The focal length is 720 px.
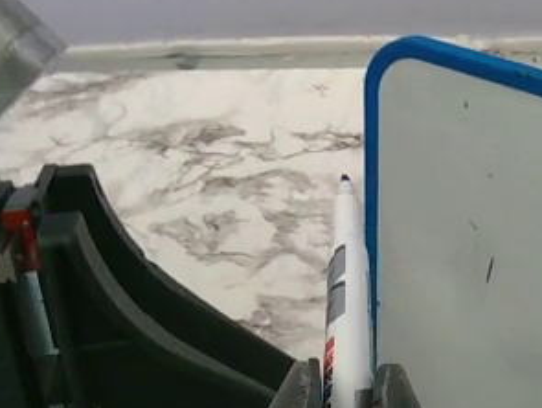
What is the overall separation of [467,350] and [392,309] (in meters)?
0.035

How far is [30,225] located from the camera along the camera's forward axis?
8.63 inches

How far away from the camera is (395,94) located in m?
0.229

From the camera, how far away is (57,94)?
0.691 metres

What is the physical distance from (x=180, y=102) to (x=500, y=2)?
0.870 ft

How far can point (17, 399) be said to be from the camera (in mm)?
215

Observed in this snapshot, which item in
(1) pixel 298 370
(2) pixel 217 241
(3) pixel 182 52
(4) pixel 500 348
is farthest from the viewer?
(3) pixel 182 52

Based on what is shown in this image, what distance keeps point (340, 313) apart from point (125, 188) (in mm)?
435

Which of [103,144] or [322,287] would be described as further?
[103,144]

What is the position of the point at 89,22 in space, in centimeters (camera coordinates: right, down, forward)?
(-16.5, -16.5, 72.6)

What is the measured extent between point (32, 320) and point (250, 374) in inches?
3.56

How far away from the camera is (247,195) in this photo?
518 millimetres

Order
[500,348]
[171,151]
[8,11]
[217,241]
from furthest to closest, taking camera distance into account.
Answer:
[171,151], [217,241], [500,348], [8,11]

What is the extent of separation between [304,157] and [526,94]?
1.097 ft

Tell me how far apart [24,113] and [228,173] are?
24.5cm

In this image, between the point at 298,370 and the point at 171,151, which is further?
the point at 171,151

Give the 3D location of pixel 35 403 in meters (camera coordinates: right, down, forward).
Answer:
(-0.068, 0.059, 0.218)

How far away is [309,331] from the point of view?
0.422 m

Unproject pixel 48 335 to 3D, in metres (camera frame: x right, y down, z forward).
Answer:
(-0.062, 0.038, 0.213)

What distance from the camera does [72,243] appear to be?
0.207 metres

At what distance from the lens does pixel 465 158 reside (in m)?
0.217

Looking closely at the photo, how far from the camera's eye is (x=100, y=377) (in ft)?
0.720
